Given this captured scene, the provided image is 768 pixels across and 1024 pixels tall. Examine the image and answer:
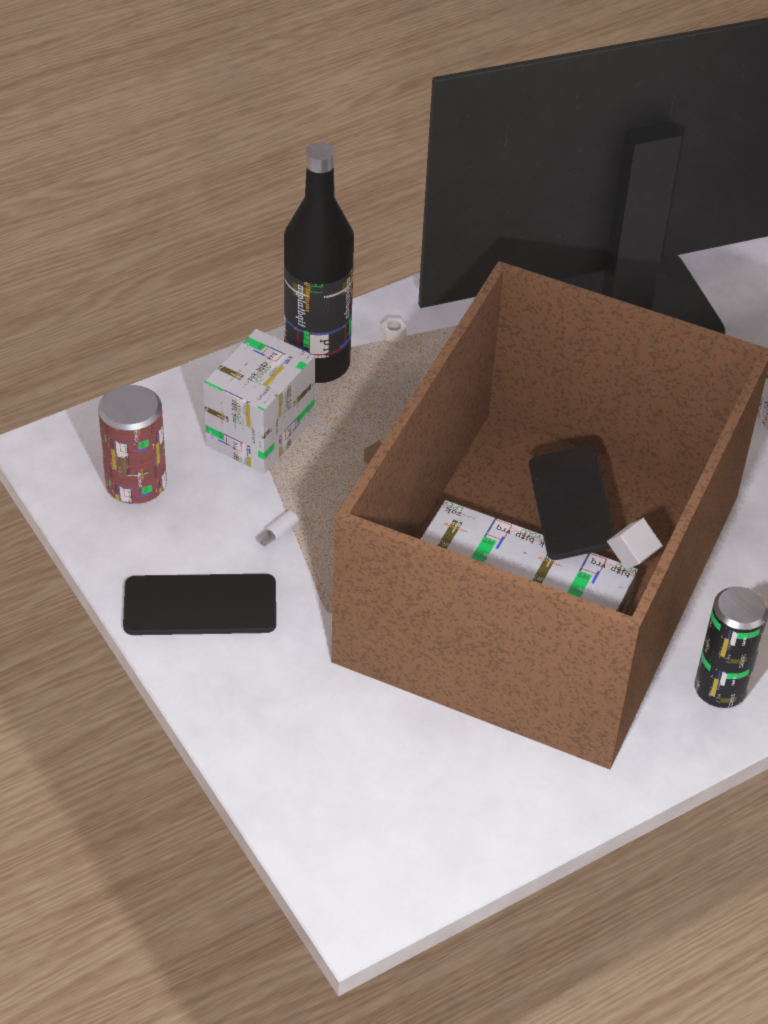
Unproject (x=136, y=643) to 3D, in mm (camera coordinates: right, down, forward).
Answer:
(-250, 133, 2097)

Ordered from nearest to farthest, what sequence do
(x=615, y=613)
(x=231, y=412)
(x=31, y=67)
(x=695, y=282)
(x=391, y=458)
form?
(x=615, y=613) < (x=391, y=458) < (x=231, y=412) < (x=695, y=282) < (x=31, y=67)

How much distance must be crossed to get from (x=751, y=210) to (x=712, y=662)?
623 millimetres

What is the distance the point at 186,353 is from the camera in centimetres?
327.4

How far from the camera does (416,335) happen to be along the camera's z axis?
241.3 centimetres

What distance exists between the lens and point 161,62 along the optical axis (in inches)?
148.72

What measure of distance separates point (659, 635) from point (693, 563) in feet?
0.337

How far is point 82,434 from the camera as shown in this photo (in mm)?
2289

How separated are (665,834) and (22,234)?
150.6cm

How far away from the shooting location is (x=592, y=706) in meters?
1.957

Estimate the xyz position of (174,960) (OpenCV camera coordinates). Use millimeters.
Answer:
(-258, 553, 2558)

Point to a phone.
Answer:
(571,502)

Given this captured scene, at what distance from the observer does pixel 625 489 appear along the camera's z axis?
2257 millimetres

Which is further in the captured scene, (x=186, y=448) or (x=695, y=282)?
(x=695, y=282)

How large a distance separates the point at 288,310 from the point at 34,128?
150.3 centimetres

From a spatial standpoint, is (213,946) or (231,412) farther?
(213,946)

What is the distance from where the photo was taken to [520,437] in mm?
2304

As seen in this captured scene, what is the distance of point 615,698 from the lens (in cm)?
193.3

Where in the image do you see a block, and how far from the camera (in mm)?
(634, 543), 2045 mm
